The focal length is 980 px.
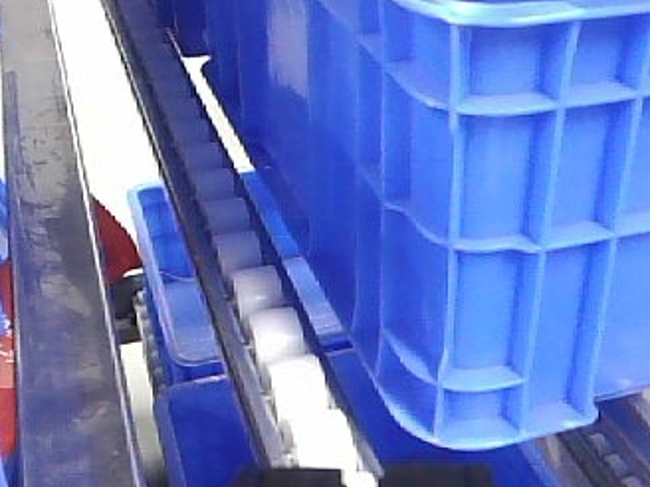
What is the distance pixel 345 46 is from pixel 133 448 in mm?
157

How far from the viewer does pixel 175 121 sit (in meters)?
0.586

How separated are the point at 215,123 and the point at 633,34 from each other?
34.2cm

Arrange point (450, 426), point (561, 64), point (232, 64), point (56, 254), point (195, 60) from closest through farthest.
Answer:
point (561, 64)
point (450, 426)
point (56, 254)
point (232, 64)
point (195, 60)

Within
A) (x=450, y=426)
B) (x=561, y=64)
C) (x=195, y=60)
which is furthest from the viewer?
(x=195, y=60)

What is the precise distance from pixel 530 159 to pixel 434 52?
43 mm

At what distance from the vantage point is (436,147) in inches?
11.42

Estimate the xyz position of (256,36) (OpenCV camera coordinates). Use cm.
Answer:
(-3.4, -10.2, 48.1)

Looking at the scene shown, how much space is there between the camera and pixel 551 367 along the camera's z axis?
33.5 cm

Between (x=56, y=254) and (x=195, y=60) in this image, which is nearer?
(x=56, y=254)

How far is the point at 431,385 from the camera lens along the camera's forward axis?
0.334 meters

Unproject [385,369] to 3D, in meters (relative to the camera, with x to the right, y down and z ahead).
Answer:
(0.022, 0.047, 0.367)

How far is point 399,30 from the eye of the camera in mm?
298

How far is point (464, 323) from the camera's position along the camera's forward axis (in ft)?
1.040

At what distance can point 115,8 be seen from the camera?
29.83 inches

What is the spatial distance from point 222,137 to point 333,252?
21.3cm

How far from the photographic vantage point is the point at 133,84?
663 millimetres

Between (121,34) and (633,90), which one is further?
(121,34)

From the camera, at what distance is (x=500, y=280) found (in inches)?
12.25

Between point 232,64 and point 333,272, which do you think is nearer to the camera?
point 333,272

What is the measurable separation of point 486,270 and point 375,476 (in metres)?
0.082

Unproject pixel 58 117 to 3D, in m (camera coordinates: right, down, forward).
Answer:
(-0.143, -0.068, 0.528)

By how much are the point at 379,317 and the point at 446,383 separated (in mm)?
52
